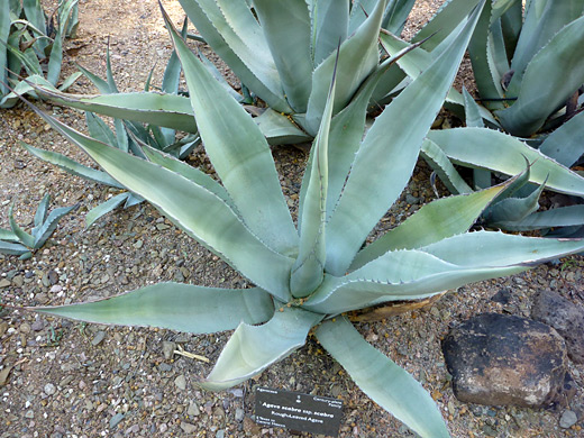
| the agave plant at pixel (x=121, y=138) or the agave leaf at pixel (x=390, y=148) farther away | The agave plant |
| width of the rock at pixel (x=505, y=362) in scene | 24 centimetres |
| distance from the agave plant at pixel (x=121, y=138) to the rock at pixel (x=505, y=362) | 98 centimetres |
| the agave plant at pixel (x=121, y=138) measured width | 52 centimetres |
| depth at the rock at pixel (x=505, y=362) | 129 centimetres |
